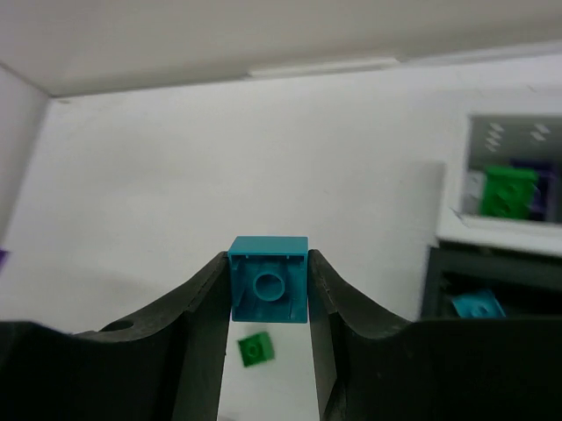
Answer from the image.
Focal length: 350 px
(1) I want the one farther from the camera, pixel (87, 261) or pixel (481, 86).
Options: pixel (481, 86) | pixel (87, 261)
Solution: pixel (87, 261)
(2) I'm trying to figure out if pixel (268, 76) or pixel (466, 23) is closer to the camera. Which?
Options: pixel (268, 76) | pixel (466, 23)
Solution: pixel (466, 23)
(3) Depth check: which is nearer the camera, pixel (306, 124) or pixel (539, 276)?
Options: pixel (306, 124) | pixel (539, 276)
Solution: pixel (539, 276)
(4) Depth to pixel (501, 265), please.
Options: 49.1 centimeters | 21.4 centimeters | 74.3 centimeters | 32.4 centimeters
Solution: 21.4 centimeters
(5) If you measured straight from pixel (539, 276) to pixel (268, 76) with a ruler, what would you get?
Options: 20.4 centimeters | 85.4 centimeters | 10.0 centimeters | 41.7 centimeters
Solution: 41.7 centimeters
